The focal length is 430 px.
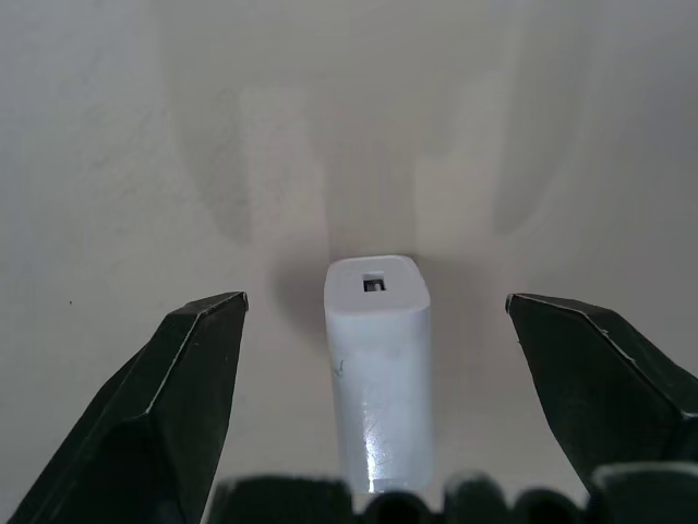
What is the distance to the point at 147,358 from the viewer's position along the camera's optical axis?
6.6cm

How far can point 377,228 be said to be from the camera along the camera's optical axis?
0.121m

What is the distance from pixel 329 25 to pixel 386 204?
0.152ft

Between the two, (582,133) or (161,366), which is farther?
(582,133)

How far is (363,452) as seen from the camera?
0.306ft

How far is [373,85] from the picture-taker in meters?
0.107

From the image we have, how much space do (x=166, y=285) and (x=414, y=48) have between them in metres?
0.093

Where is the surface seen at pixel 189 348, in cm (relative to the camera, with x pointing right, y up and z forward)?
(-2.5, -1.4, 6.9)

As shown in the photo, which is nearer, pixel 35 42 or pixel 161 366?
pixel 161 366

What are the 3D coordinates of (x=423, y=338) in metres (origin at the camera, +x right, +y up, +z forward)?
(0.018, -0.018, 0.098)

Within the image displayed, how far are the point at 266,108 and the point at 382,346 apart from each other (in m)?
0.066

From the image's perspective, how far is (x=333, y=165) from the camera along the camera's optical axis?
0.115 meters

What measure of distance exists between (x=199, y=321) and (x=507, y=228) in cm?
8.7

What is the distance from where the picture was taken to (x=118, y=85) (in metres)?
0.106

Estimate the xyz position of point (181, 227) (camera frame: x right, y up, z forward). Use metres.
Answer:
(-0.045, 0.010, 0.120)

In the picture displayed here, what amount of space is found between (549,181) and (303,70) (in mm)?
71

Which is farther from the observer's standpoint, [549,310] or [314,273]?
[314,273]

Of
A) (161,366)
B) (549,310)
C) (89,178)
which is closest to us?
(161,366)

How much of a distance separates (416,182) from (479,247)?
0.026 meters

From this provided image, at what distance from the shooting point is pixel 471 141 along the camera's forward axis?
0.112 m

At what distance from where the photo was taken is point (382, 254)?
124 millimetres

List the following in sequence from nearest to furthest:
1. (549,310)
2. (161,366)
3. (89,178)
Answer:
(161,366) → (549,310) → (89,178)

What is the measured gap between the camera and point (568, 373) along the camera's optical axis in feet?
0.265
